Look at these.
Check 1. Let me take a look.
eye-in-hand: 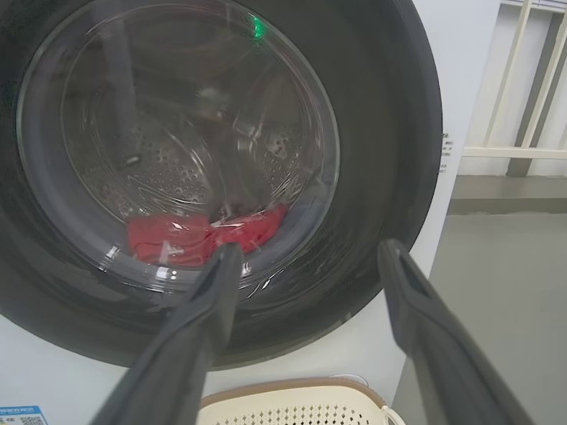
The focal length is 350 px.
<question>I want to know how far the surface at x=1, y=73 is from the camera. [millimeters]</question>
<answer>282mm</answer>
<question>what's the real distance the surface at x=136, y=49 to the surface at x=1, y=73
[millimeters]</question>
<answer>108mm</answer>
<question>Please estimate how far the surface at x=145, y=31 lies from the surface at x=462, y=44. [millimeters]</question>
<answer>298mm</answer>
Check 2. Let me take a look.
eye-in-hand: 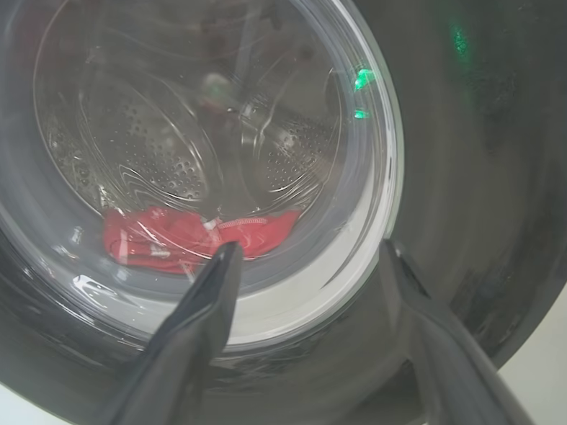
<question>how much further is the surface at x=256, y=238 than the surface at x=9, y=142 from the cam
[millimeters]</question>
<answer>83mm</answer>
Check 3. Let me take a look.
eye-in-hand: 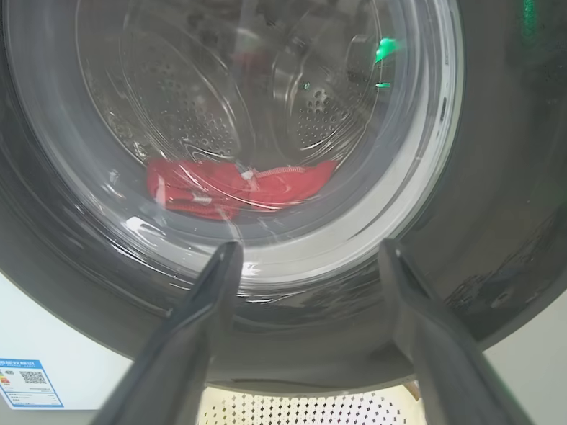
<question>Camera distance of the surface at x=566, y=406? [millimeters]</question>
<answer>534mm</answer>
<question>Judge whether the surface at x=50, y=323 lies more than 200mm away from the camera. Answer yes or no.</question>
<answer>Yes</answer>
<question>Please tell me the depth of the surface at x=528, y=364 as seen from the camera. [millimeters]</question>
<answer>598mm</answer>
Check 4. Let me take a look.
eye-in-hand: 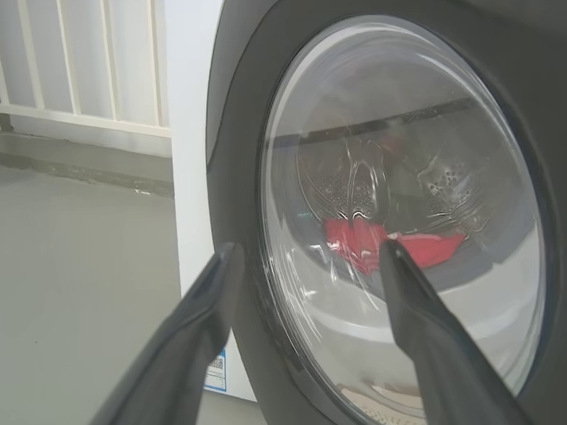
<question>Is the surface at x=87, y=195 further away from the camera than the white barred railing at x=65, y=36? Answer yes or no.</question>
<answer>Yes</answer>
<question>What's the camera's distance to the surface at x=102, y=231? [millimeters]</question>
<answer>1133mm</answer>
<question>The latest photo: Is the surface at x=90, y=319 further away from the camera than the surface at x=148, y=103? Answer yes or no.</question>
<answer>No</answer>
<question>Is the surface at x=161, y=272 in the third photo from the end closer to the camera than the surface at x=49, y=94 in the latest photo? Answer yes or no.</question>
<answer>Yes</answer>
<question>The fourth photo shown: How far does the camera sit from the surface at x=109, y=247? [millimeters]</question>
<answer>1057mm</answer>
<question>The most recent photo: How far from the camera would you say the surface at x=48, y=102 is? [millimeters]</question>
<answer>1253mm</answer>
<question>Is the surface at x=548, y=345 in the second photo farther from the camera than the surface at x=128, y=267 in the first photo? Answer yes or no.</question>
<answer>Yes</answer>
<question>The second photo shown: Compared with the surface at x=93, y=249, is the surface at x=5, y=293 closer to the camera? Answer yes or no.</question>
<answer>Yes</answer>
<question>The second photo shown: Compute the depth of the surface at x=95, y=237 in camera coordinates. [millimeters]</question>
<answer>351mm</answer>
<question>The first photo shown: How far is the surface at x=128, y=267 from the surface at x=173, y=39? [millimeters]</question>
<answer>253mm</answer>
